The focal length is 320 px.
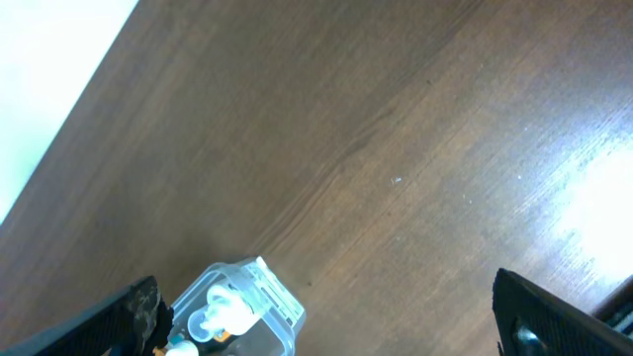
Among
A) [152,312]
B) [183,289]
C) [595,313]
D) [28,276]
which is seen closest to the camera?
[152,312]

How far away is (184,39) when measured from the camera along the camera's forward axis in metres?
0.478

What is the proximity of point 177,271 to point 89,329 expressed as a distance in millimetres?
453

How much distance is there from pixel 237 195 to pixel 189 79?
0.619 ft

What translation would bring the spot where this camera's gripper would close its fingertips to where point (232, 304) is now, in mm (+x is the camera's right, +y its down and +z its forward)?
(-86, 101, 247)

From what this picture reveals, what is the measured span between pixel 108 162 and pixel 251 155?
253 millimetres

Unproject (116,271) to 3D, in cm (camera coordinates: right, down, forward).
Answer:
(-31.4, 15.1, 50.6)

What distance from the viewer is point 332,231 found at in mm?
417

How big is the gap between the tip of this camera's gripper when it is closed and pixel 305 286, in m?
0.349

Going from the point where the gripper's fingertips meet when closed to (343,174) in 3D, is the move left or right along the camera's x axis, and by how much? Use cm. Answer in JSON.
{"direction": "right", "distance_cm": 3.9}

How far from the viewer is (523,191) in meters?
0.361

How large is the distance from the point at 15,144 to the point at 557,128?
2.482 ft

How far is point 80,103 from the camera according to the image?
0.528m

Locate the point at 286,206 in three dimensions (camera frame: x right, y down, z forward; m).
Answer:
(-0.037, 0.040, 0.433)

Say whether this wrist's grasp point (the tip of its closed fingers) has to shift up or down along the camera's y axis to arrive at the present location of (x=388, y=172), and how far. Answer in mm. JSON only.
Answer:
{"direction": "up", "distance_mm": 40}

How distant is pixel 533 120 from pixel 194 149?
1.440 ft

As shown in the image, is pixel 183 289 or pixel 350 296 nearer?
pixel 350 296

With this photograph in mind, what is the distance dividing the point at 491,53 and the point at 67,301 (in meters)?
0.729

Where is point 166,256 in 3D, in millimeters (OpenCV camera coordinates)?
(-222, 121, 482)

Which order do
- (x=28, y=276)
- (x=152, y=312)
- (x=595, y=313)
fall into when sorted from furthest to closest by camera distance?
(x=28, y=276) → (x=595, y=313) → (x=152, y=312)

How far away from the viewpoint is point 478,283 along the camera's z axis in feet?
1.221

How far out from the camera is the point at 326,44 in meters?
0.421

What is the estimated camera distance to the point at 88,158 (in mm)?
522

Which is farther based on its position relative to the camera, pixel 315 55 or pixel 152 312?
pixel 315 55

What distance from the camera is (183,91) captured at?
1.564 feet

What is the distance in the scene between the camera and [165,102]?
48.5 centimetres

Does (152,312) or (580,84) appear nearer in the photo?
(152,312)
